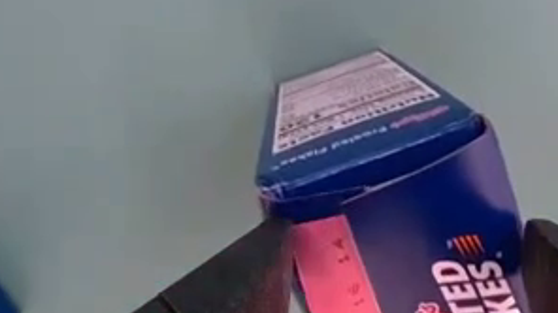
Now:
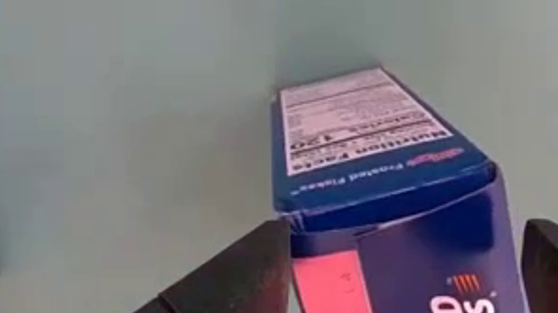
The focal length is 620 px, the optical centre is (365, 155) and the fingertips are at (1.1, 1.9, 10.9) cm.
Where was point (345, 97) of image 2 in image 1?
[340, 79]
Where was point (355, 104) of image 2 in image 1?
[348, 84]
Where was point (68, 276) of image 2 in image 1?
[94, 305]
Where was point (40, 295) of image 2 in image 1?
out of view
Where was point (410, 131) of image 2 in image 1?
[398, 98]
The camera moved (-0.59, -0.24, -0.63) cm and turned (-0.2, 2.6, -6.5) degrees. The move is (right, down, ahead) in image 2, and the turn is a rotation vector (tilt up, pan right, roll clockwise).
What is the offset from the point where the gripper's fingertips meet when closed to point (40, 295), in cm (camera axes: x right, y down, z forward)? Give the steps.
Same point in image 1: out of view, so can't triangulate
Depth ≈ 22.4 cm
Right of the camera ≈ -11.9 cm
Down from the camera ≈ 5.1 cm
From the fingertips = (right, down, depth) - fingertips = (-11.9, 5.1, 22.4) - (1.1, 1.9, 10.9) = (-13.0, 3.2, 11.5) cm
Is that point where the fingertips would close? no
